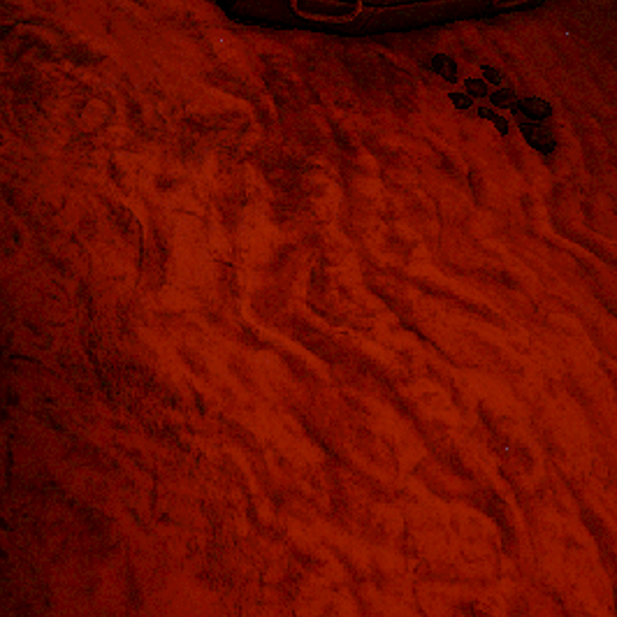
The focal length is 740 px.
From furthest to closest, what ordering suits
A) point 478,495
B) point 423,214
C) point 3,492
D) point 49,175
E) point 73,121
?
point 423,214
point 478,495
point 73,121
point 49,175
point 3,492

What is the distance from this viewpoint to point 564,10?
4.10 m

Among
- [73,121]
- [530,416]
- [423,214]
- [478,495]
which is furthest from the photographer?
[423,214]

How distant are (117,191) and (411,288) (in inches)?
38.8

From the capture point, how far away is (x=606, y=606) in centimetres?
227

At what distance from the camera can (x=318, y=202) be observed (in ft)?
7.99

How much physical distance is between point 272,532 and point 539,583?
0.76 m

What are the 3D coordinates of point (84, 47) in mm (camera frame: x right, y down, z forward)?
(-728, -850, 2254)

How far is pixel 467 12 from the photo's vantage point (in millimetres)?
3443

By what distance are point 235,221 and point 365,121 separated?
0.82m

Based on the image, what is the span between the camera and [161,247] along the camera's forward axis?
208cm

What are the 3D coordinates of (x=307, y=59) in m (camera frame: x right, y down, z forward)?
(0.00, -0.97, 2.82)

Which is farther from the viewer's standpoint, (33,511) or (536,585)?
(536,585)

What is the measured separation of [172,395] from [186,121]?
928mm

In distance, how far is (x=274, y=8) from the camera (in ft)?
8.86

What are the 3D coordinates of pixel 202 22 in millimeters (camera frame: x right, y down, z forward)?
(-379, -1056, 2596)

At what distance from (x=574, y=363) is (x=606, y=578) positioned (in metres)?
0.64

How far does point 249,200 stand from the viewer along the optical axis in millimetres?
2295

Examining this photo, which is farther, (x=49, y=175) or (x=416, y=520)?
(x=416, y=520)

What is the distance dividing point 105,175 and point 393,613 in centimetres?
127

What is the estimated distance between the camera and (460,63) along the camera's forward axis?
3.31 meters

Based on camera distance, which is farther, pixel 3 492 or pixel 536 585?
pixel 536 585

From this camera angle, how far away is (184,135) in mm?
2289
